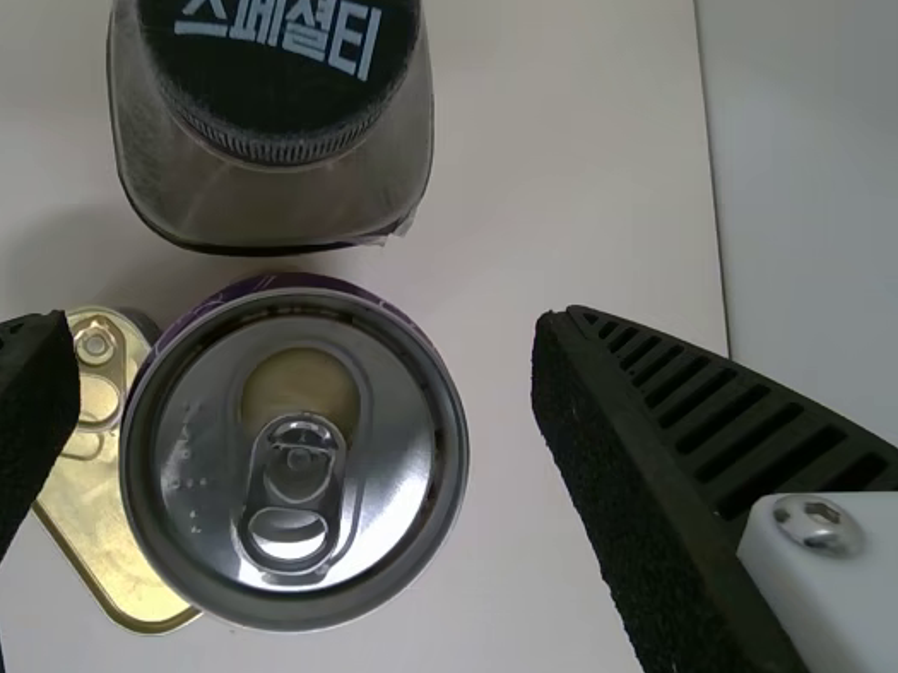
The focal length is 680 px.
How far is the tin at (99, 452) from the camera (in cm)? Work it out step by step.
True span ≈ 9.9 cm
Opposite edges: (78, 309), (126, 628)
Span in the image = sqrt((126 - 78)^2 + (628 - 309)^2) = 323 px
Distance from the camera = focal length * true span / span in the image = 680 * 9.9 / 323 = 20.8 cm
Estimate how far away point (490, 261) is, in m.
0.266
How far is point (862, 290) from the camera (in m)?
0.220
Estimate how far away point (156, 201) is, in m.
0.130
